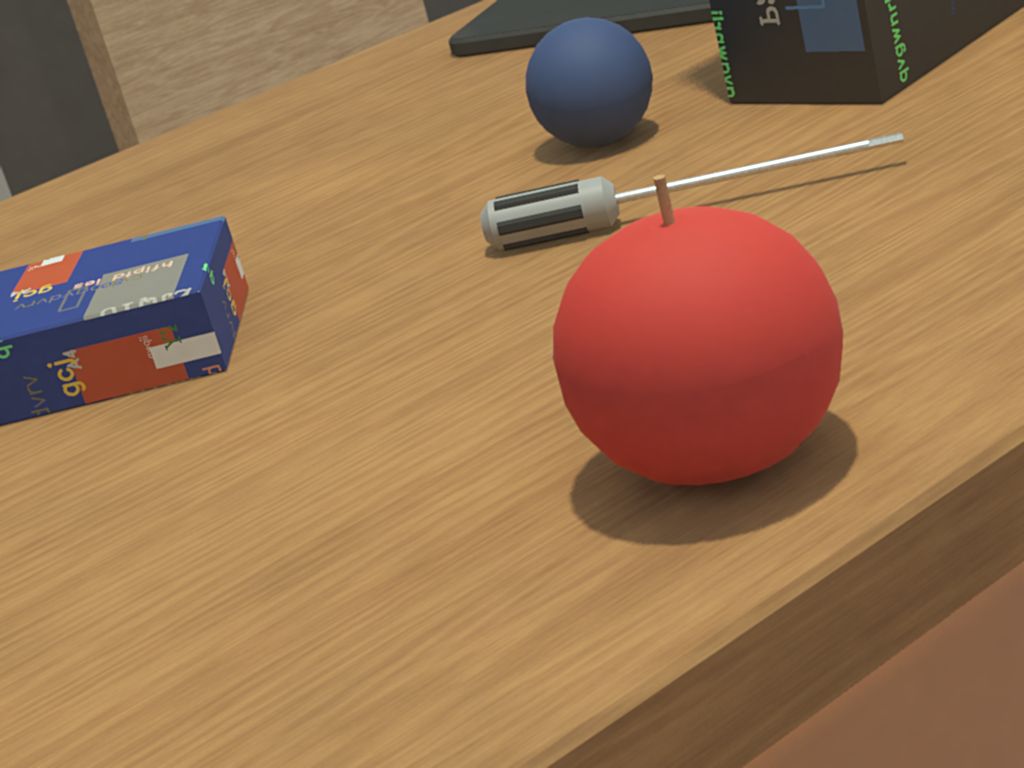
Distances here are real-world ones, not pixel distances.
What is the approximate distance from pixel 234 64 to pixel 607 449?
8.510 ft

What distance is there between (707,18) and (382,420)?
0.33 metres

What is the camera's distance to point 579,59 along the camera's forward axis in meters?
0.60

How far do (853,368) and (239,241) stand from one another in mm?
270

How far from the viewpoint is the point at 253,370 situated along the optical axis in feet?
1.70

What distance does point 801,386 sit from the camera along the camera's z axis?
36.8 cm

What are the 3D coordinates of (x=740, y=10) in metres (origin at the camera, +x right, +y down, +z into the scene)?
(0.076, -0.123, 0.613)

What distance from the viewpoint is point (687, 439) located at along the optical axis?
368 millimetres

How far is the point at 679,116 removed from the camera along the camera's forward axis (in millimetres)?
637

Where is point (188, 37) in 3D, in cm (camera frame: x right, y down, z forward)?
(-49.3, -52.8, 283.0)

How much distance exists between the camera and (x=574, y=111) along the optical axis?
0.61m

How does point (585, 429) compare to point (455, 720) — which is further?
point (585, 429)

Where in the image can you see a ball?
(589, 82)

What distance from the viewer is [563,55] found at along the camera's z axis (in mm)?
604

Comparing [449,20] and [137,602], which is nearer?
[137,602]

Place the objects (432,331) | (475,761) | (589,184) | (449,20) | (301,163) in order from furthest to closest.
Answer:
(449,20)
(301,163)
(589,184)
(432,331)
(475,761)

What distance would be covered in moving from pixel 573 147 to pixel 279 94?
0.719ft

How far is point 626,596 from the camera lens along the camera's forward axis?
36.1 centimetres
